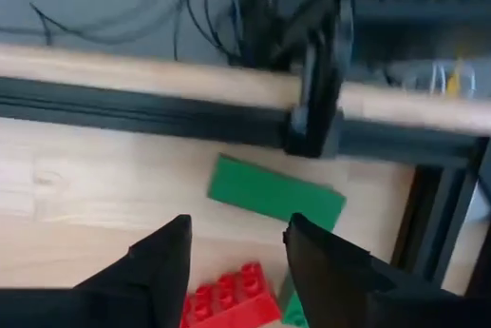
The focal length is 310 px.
Up or down in the image to point at the red block located at 232,307?
down
Which way is the green block located at 263,191 from the fingertips, left or right, and how far?
17 mm to the right
What forward distance along the gripper's pointing direction separates the fingertips from the red block located at 232,307?
33 mm
